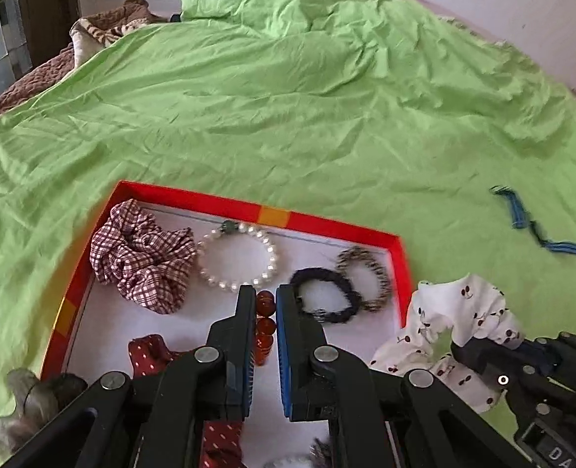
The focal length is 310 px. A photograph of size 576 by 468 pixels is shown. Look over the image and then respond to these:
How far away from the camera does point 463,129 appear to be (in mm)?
451

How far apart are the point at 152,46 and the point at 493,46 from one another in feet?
2.06

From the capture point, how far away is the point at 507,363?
0.360ft

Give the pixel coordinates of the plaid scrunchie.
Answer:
(141,260)

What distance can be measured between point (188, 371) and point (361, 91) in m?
0.50

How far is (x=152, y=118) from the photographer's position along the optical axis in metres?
0.33

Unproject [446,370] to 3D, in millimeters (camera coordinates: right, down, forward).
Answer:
(81, 70, 128)

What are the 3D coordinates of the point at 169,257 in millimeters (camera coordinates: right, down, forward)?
(-86, 18, 210)

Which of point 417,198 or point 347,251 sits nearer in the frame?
point 347,251

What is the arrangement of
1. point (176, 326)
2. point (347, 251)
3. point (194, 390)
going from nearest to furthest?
point (194, 390) < point (176, 326) < point (347, 251)

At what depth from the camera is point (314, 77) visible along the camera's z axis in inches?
16.76

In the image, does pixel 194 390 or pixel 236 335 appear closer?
pixel 194 390

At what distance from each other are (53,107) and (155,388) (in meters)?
0.41

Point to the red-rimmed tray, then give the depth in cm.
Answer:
(339, 227), 27.1 cm

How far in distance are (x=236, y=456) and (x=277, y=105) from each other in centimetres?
39.0

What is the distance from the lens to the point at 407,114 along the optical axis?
46.1 cm

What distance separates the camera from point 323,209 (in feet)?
1.01

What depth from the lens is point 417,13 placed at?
0.42 m

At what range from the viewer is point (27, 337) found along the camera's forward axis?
15.5cm
